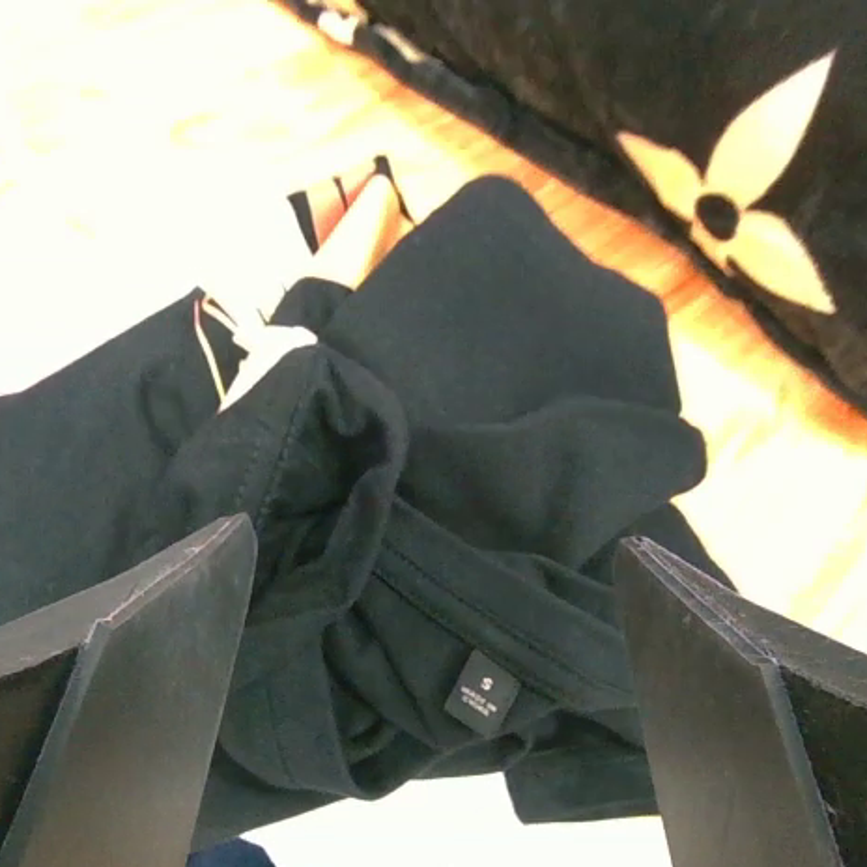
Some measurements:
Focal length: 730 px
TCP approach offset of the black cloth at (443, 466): 2 inches.
